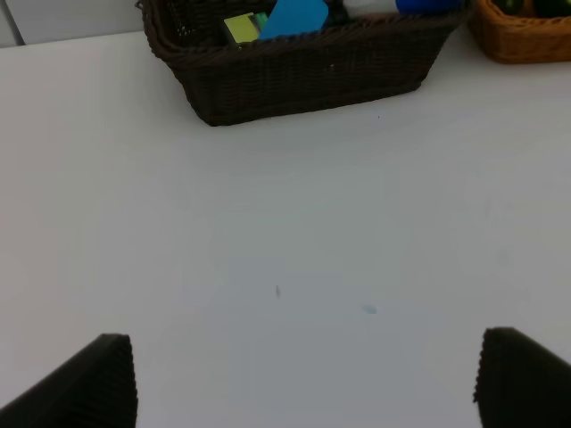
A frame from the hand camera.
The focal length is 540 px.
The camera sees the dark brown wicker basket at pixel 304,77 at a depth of 49 cm.
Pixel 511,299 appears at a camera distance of 41 cm.
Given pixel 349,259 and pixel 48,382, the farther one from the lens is pixel 349,259.
